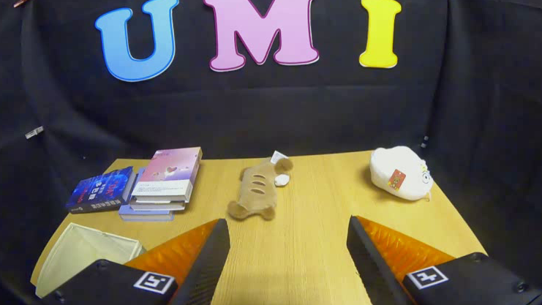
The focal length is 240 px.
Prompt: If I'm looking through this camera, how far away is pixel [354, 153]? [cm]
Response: About 79.2cm.

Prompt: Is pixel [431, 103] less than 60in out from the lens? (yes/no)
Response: Yes.

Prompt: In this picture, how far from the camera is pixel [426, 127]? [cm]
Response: 90.8cm or so.

